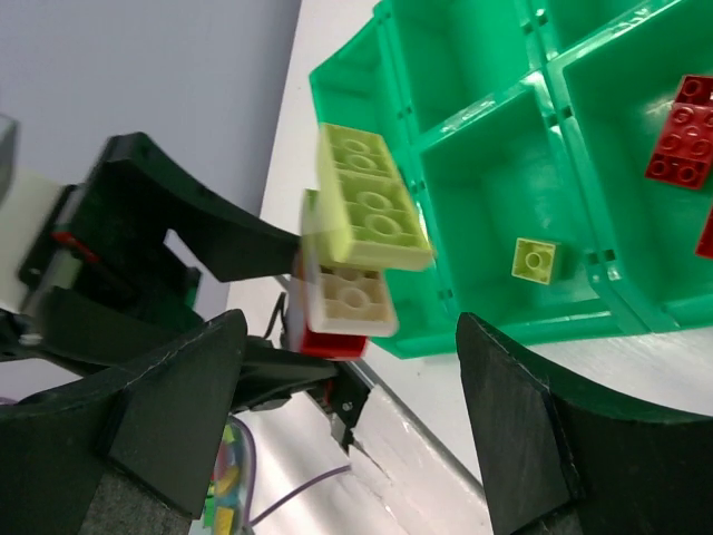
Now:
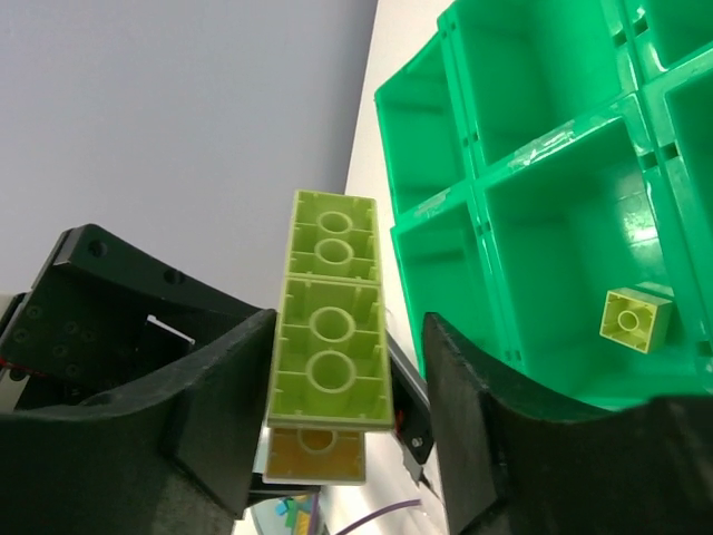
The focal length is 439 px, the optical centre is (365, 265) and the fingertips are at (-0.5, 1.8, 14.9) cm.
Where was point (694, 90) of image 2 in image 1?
[582, 68]
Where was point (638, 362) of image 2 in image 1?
[541, 296]
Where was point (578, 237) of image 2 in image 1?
[492, 198]
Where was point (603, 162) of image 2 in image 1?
[512, 133]
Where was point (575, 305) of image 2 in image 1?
[491, 253]
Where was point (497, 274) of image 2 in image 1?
[431, 226]
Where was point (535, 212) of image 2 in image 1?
[458, 175]
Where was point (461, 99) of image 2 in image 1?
[396, 78]
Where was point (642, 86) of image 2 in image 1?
[545, 64]
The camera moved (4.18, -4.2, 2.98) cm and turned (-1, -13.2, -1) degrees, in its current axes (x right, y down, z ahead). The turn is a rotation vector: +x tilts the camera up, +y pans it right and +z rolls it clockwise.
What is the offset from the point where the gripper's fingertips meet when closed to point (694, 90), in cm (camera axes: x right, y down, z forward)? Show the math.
Match in image 1: (582, 68)
Lens distortion: small
Corrected for the turn = (582, 68) rotated by (1, 13.2, 1) degrees = (734, 31)
Parallax in y = 31 - 90 = -59 px
Pixels from centre = 31 - 265 = -234 px
Depth = (focal length × move down - pixels from centre × move ahead) / parallax = (439 × (-4.2) - (-234) × 2.98) / (-59) = (-1843.8 - (-697.32)) / (-59) = -1146.48 / (-59) = 19.4 cm
Right of the camera ≈ 14.8 cm
Down from the camera ≈ -7.8 cm
From the fingertips = (right, down, depth) - fingertips = (14.8, -7.8, 19.4) - (-0.5, 1.8, 14.9) = (15.3, -9.6, 4.5) cm
If I closed now, would that point be between the fingertips? no
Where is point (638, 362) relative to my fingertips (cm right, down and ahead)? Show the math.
Match in image 1: (541, 296)
Lens distortion: small
Corrected for the turn = (541, 296) rotated by (1, 13.2, 1) degrees = (672, 296)
Parallax in y = 296 - 362 = -66 px
Pixels from centre = 296 - 265 = 31 px
Depth = (focal length × move down - pixels from centre × move ahead) / parallax = (439 × (-4.2) - 31 × 2.98) / (-66) = (-1843.8 - 92.38) / (-66) = -1936.18 / (-66) = 29.3 cm
Right of the camera ≈ 18.6 cm
Down from the camera ≈ 6.6 cm
From the fingertips = (right, down, depth) - fingertips = (18.6, 6.6, 29.3) - (-0.5, 1.8, 14.9) = (19.1, 4.8, 14.4) cm
If I closed now, would that point be between the fingertips? no
